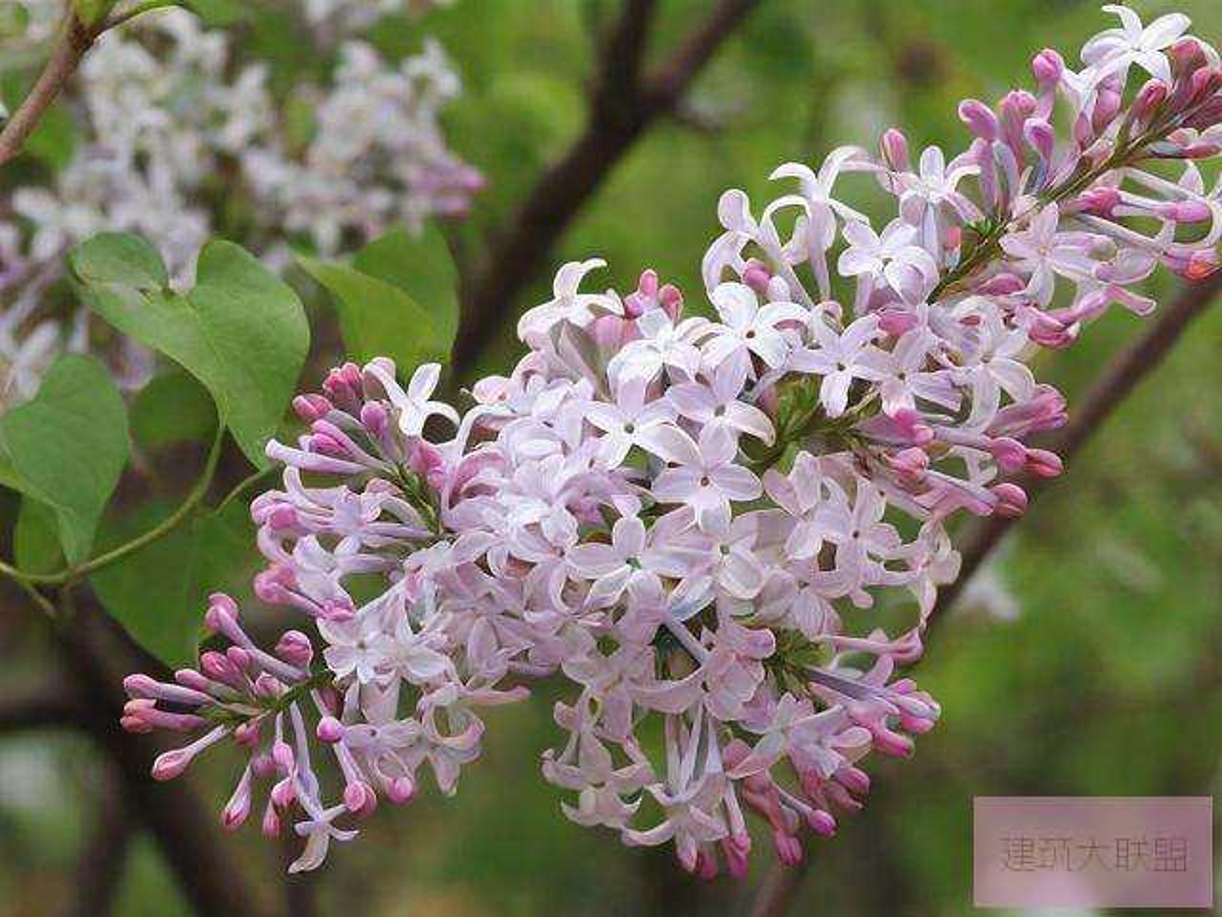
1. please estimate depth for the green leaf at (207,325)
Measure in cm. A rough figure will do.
Somewhere near 51cm.
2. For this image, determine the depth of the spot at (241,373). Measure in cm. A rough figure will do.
Maybe 51cm.
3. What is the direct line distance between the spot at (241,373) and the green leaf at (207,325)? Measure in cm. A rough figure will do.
Estimated: 1cm.
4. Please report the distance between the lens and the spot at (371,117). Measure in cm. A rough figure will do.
The depth is 67cm.
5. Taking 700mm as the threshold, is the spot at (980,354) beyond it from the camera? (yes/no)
no
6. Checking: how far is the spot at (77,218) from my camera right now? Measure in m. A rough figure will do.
0.64m, roughly.
